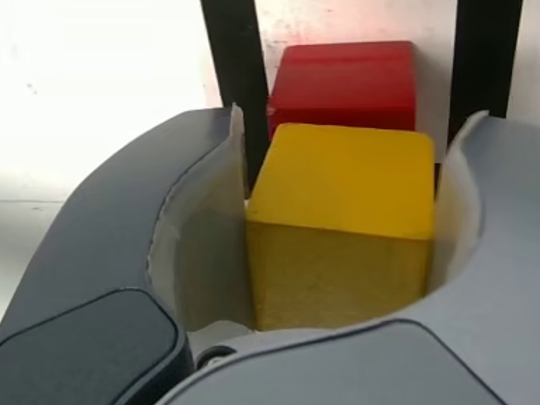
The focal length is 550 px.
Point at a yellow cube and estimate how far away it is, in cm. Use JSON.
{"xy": [348, 206], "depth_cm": 11.8}
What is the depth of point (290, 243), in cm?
11.8
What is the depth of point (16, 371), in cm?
6.6
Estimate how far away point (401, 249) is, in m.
0.112
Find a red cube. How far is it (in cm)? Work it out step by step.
Pixel: (342, 85)
Edge pixels: (274, 88), (417, 85)
Size in pixels = √((417 − 274)² + (88 − 85)²) = 143 px
Actual size ≈ 4.1 cm
Distance = focal length × actual size / size in pixels = 550 × 4.1 / 143 = 15.8 cm
